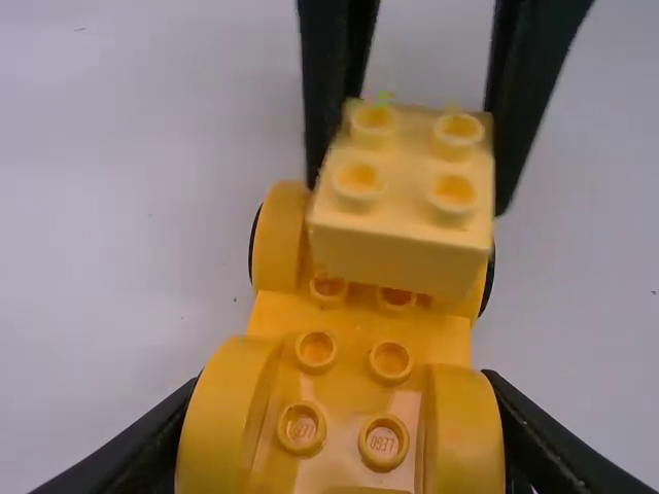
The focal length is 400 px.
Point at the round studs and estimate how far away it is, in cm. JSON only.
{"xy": [327, 286], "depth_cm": 9.7}
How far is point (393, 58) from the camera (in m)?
0.204
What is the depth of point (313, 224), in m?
0.074
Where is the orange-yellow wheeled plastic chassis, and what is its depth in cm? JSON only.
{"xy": [355, 324], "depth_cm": 9.2}
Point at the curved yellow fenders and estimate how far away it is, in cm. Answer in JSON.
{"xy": [275, 242], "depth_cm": 9.5}
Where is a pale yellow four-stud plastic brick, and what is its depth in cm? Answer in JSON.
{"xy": [402, 242], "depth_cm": 7.3}
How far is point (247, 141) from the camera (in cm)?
16.5
